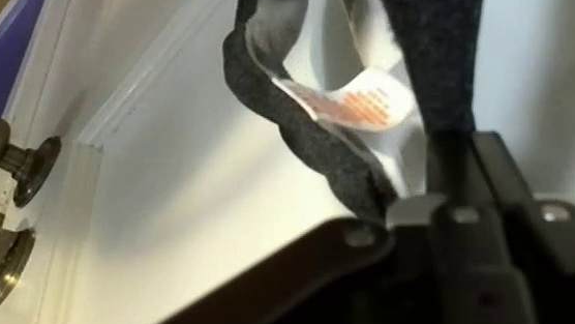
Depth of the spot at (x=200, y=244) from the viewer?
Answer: 40.6 centimetres.
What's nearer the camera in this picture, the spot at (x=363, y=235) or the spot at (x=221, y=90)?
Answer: The spot at (x=363, y=235).
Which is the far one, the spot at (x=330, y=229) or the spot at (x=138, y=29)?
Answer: The spot at (x=138, y=29).
